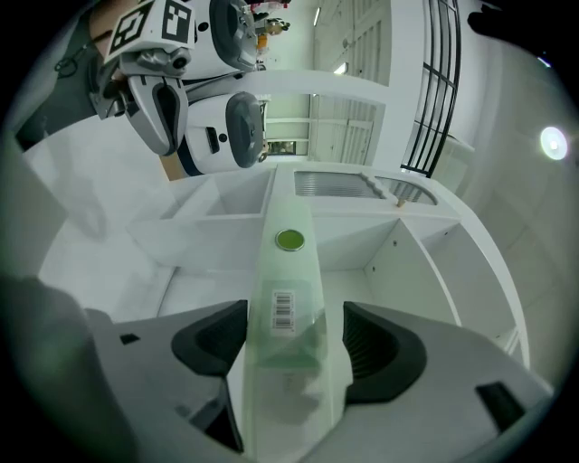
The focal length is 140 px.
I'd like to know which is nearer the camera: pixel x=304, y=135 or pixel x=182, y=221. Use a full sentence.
Between pixel x=304, y=135 and pixel x=182, y=221, the one that comes first in depth is pixel x=182, y=221.
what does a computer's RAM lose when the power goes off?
The data stored in it
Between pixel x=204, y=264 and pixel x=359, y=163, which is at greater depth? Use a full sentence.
Depth comparison of pixel x=204, y=264 and pixel x=359, y=163: the farther is pixel x=359, y=163.
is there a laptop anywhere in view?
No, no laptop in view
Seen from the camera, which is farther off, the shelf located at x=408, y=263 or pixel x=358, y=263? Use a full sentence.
Depth comparison of the shelf located at x=408, y=263 and pixel x=358, y=263: the farther is pixel x=358, y=263.
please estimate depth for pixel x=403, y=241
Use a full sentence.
Seen from the camera, pixel x=403, y=241 lies at a depth of 26.8cm.
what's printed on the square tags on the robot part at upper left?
Black and white fiducial-style pattern
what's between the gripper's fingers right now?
A long pale green object, maybe a box or package, is between the black-padded fingers.
